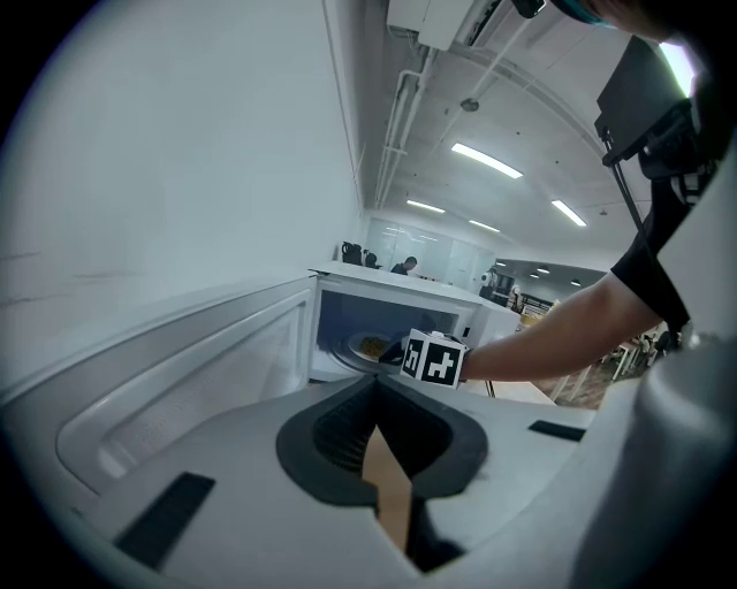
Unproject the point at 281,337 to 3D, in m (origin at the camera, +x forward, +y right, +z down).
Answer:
(0.221, -0.123, 0.063)

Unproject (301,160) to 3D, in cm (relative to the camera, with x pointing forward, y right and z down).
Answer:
(72.7, -35.5, -67.4)

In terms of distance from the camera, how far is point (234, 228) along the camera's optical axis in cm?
44.3

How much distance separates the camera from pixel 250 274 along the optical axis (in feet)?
1.944

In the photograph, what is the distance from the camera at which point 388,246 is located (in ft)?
15.926

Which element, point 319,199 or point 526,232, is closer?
point 319,199

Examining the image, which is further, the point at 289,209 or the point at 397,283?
the point at 289,209

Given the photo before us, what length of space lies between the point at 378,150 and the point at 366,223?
2102mm

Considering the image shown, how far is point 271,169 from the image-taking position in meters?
0.529

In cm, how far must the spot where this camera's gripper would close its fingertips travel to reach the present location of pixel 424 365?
12.9

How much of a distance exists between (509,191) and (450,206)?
1692 mm

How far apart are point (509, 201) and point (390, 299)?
5.510m

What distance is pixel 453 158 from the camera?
293.0 centimetres

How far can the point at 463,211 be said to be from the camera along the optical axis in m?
4.572

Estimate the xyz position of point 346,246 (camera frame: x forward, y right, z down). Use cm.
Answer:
(222.8, -32.5, -60.0)

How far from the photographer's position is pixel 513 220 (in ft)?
13.960

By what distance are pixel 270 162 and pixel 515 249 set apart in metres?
6.478

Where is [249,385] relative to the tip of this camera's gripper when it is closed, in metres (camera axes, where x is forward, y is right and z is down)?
(0.044, -0.140, 0.049)

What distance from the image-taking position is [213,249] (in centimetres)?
37.9

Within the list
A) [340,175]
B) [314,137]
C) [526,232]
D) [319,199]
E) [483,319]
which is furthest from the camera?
[526,232]

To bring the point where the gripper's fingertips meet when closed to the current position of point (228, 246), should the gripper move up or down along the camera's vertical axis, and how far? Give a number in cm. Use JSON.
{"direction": "up", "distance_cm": 19.3}

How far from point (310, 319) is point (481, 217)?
236.67 inches

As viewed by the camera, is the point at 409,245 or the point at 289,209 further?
the point at 409,245

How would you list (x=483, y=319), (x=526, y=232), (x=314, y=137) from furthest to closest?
(x=526, y=232) → (x=314, y=137) → (x=483, y=319)

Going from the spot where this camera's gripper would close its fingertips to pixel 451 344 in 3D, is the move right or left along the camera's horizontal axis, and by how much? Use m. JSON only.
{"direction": "right", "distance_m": 0.103}

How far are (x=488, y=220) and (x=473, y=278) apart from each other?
192.3cm

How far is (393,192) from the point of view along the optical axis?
4.741 metres
